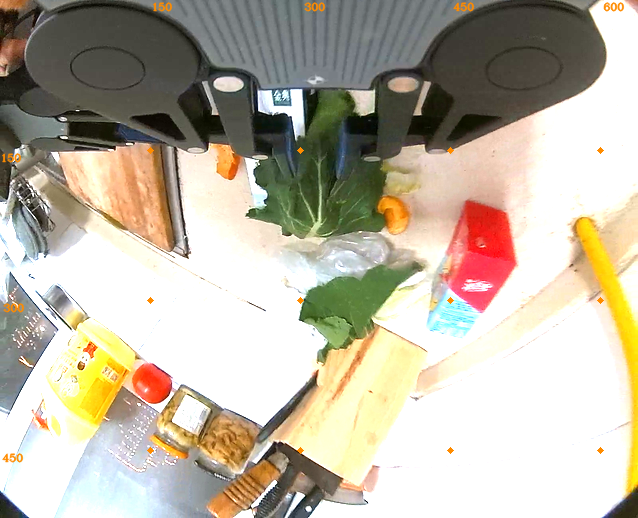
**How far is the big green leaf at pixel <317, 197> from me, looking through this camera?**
22.6 cm

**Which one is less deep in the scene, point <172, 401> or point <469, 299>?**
Point <469, 299>

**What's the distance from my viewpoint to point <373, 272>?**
24.7 cm

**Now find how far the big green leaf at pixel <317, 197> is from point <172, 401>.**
42.5 cm

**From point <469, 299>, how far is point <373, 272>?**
8.6 cm

